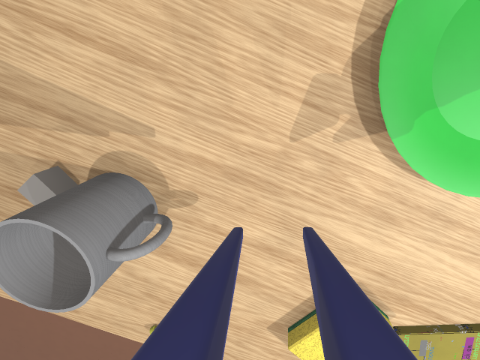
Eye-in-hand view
to reach the point at <412, 291> the gripper should move how much each direction in its frame
I need it in millimetres.
170 mm right, then 151 mm down, then 123 mm forward

Which way and how far, horizontally and vertically, to line the fingers up with the book @ <477, 352>, in millimetres?
257 mm right, then 231 mm down

Quick one: depth of the point at <476, 319>, in millimetres?
324 mm

